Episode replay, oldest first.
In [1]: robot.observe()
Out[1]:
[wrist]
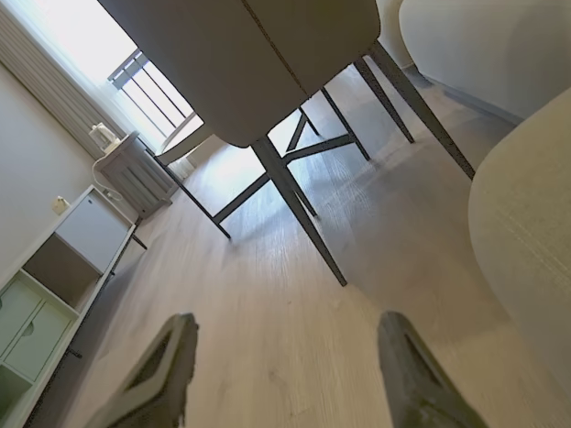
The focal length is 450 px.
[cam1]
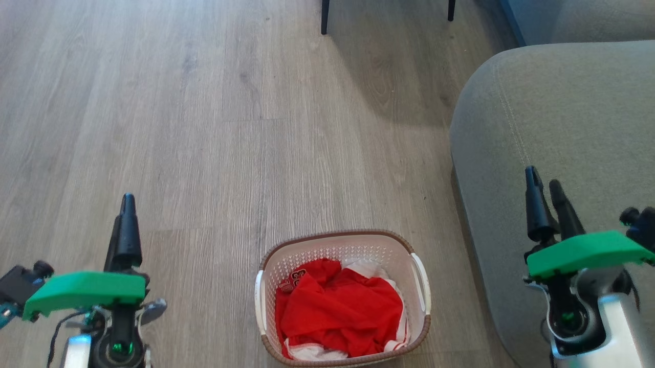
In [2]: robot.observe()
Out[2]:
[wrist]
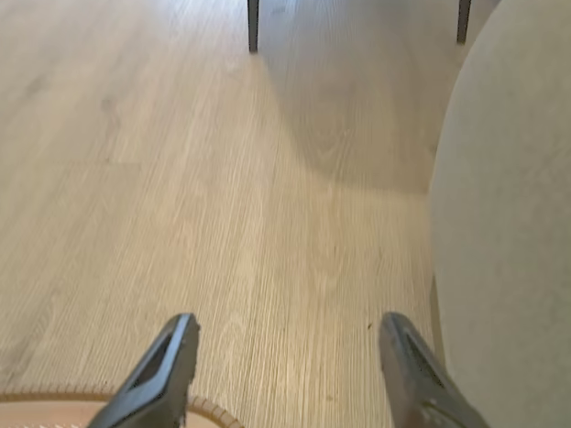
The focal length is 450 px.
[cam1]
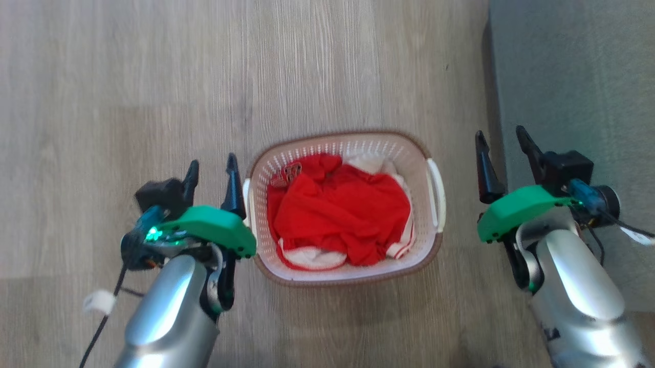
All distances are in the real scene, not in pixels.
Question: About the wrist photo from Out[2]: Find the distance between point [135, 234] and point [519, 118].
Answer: 0.5m

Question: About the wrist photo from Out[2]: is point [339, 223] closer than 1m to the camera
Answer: Yes

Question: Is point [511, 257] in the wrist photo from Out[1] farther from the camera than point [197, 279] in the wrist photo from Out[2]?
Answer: No

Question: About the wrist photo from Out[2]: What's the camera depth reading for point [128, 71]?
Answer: 0.9m

